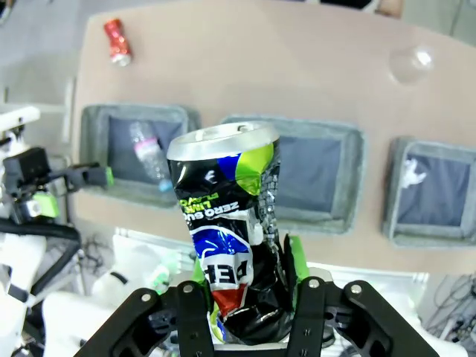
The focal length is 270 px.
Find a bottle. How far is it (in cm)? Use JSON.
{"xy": [149, 152], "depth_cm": 58.9}
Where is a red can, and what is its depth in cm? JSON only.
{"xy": [121, 55], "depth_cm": 56.5}
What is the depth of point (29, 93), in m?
1.734
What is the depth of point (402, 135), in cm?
51.9
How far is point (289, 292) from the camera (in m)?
0.112
